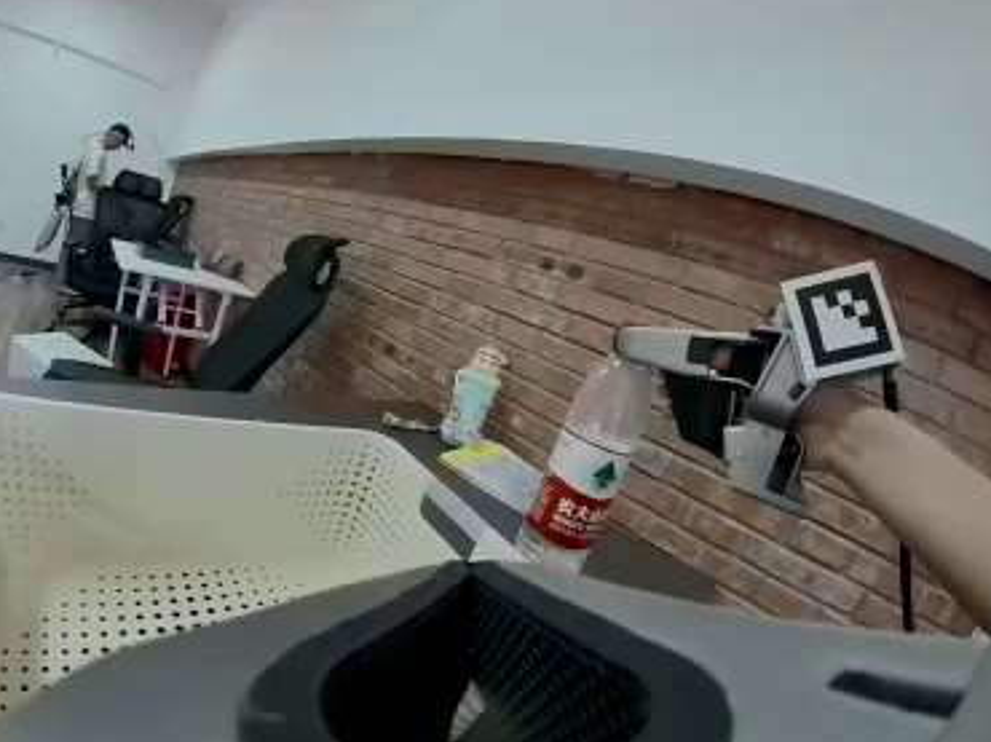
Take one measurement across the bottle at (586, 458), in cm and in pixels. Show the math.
Physical span ≈ 6.4 cm
Opposite edges: (553, 444), (624, 475)
Span in pixels = sqrt((624 - 553)^2 + (475 - 444)^2) = 77 px
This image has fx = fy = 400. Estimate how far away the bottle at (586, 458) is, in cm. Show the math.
Distance from the camera = focal length * physical span / span in pixels = 400 * 6.4 / 77 = 33.2 cm
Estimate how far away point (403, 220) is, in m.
1.214
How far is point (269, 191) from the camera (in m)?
1.850
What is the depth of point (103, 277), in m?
1.986
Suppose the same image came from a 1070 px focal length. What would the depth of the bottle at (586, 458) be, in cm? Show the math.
Distance from the camera = focal length * physical span / span in pixels = 1070 * 6.4 / 77 = 88.9 cm
